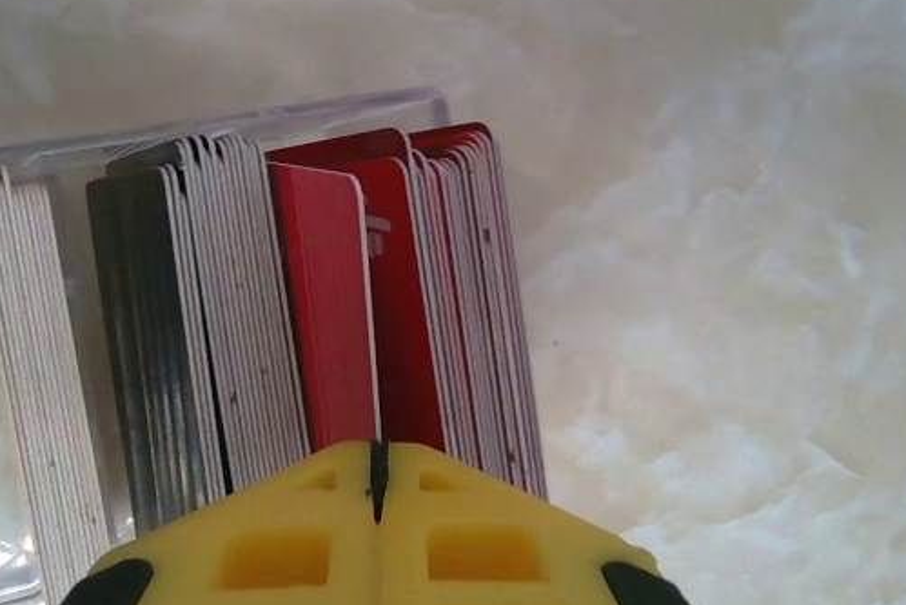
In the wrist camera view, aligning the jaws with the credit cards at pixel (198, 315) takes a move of 0.027 m left and 0.012 m up.
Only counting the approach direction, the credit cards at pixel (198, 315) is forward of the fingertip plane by 0.021 m.
